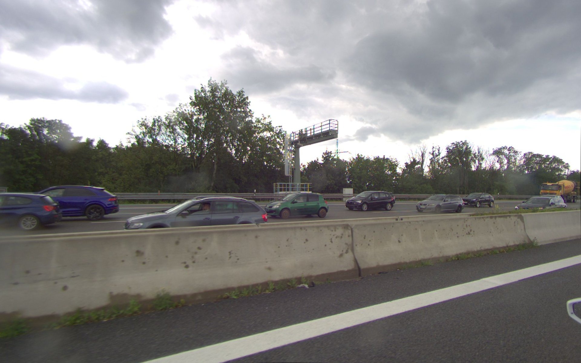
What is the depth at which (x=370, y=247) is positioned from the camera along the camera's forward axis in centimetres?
544

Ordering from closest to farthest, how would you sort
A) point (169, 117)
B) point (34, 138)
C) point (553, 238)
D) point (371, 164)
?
point (553, 238) < point (169, 117) < point (34, 138) < point (371, 164)

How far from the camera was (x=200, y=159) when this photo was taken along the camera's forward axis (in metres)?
57.3

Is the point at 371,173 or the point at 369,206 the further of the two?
the point at 371,173

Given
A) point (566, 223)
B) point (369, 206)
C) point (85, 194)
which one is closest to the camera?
point (566, 223)

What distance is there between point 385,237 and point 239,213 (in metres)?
5.61

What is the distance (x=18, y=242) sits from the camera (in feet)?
20.0

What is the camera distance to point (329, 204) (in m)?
18.5

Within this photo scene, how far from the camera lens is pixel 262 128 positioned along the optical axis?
6092 cm

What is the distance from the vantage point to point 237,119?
56432mm

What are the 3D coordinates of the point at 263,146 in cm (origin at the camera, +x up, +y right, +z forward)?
(708, -588, 5972)

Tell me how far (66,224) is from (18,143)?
6448cm

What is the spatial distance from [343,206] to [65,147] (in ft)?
223

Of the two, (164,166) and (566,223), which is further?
(164,166)

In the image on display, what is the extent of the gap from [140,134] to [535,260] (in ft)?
168

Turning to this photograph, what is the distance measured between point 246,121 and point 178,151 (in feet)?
55.0

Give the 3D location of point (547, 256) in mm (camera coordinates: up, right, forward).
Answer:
(-1499, 5433, 6343)

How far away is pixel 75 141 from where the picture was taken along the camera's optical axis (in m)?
68.5

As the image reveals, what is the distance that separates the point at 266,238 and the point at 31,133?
7792 centimetres

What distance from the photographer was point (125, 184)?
46.9 m

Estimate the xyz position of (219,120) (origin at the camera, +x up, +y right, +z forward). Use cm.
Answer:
(965, -1160, 4730)

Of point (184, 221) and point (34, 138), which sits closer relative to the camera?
point (184, 221)

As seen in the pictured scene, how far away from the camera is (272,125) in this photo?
63254 millimetres
